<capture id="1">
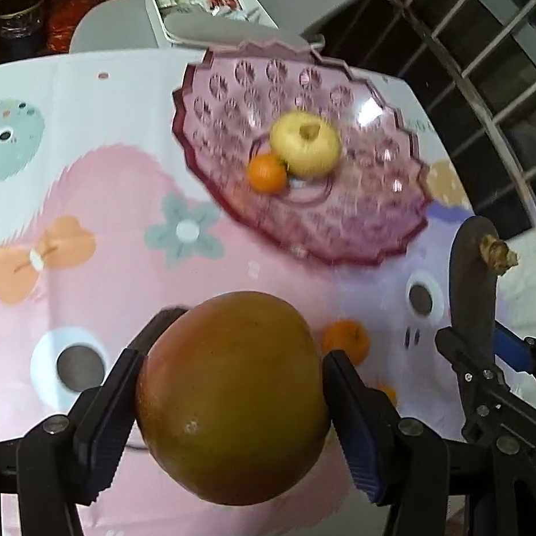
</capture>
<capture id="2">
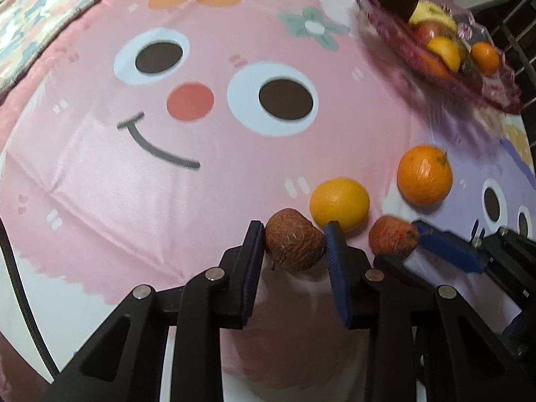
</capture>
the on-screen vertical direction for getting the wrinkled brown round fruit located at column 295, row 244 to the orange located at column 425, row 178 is up
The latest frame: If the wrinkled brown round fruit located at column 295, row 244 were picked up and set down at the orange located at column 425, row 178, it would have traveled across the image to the right.
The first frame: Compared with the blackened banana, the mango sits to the left in the photo.
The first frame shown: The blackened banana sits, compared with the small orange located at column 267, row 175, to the right in the photo.
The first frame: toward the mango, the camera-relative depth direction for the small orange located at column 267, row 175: closer
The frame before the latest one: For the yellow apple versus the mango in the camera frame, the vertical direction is up.
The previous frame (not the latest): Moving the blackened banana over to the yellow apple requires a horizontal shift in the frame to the left.
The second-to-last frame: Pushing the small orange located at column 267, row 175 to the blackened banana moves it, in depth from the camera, closer
